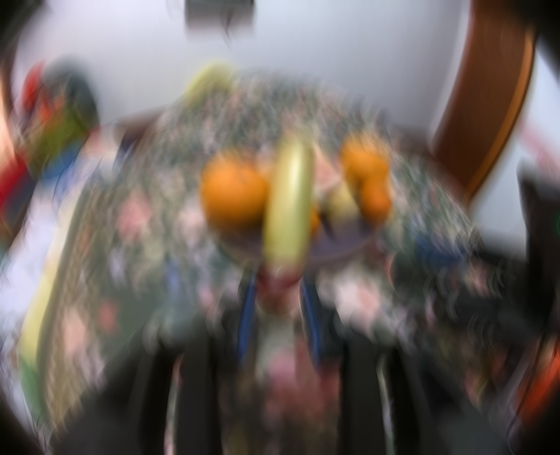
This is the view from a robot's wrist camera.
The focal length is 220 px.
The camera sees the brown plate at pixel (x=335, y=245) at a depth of 20.3 cm.
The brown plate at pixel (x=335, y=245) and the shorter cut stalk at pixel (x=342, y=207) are 3.7 cm apart.
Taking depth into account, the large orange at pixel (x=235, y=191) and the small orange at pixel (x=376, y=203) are 13.2 cm apart.
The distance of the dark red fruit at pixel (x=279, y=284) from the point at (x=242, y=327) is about 4.0 cm.
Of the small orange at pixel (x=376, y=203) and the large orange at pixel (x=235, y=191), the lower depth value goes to the large orange.
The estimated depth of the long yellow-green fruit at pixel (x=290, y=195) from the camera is 15.6 cm.
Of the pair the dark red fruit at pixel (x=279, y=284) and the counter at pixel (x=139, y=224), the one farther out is the counter.
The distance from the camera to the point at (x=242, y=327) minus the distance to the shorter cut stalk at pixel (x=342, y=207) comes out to -11.9 cm.
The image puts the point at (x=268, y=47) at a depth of 100.4 cm.
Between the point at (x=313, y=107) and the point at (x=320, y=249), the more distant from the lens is the point at (x=313, y=107).
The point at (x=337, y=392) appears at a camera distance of 11.2 cm.
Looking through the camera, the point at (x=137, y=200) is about 20.5 cm away.
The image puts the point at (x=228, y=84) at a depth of 53.8 cm.
